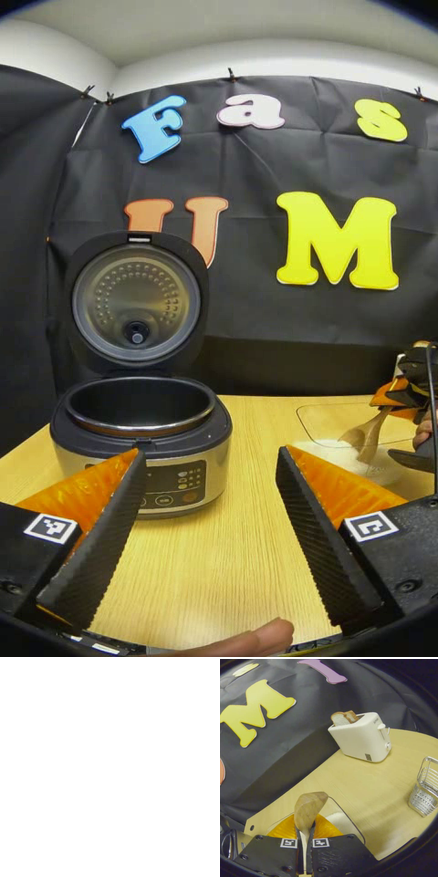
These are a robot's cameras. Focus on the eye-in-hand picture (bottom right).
Quick one: depth of the rice container near (346,824)? -> 218 mm
distance camera the surface at (235,797) -> 416 mm
farther from camera: the surface at (340,770) than the surface at (365,818)? -> Yep
please estimate depth for the surface at (372,802) -> 250 mm
How far from the camera would you say the surface at (345,783) is? -> 356 mm
Tell me the distance from the camera to the surface at (337,765). -> 468 mm
Looking at this photo, what's the depth of the surface at (261,830)? -> 312 mm
What's the spatial distance between the surface at (372,802) and the rice container near (346,824)? -> 97 mm
